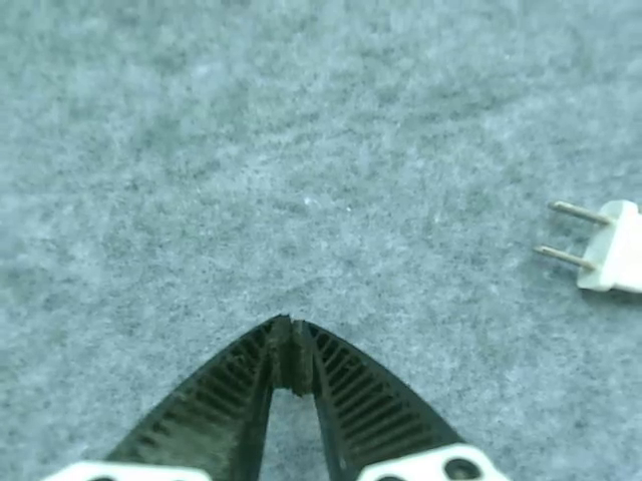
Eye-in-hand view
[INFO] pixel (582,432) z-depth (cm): 12.7
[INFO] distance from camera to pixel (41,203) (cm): 13.7
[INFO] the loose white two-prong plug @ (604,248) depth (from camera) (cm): 11.8
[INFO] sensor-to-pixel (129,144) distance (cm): 13.5
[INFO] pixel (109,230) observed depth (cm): 13.6
